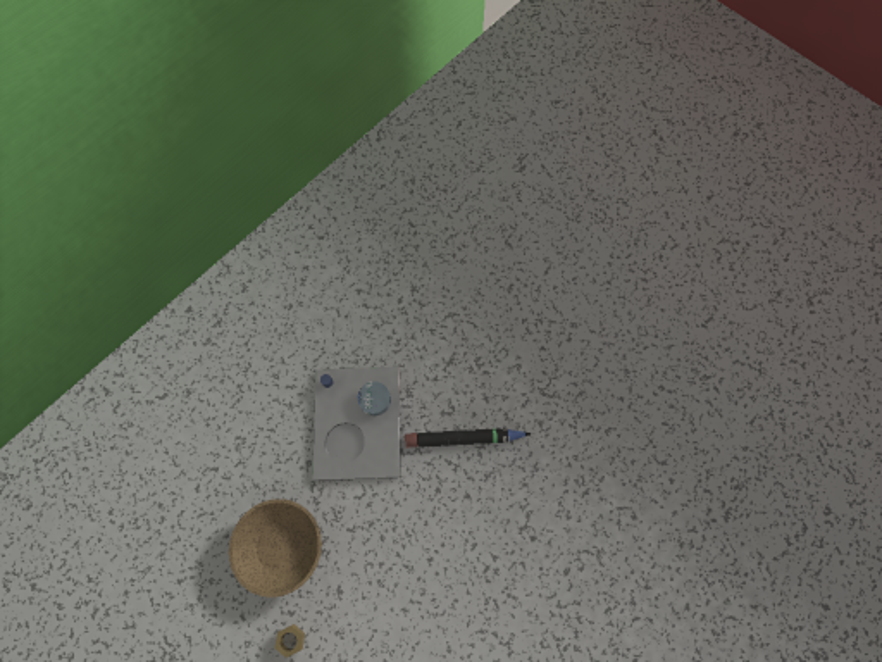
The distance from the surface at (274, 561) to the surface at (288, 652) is 8.9 centimetres.
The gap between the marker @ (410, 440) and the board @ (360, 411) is 0.6 centimetres.
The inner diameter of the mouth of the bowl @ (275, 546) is 8.8 centimetres.
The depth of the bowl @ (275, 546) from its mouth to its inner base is 2.3 centimetres.
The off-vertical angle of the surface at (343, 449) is 90°.
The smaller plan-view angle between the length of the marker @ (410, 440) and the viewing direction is 88°.
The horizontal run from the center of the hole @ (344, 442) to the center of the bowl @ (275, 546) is 12.6 centimetres.
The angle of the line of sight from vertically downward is 19°.
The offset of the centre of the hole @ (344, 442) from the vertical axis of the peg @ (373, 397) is 5.8 centimetres.
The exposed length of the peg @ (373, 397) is 1.5 centimetres.
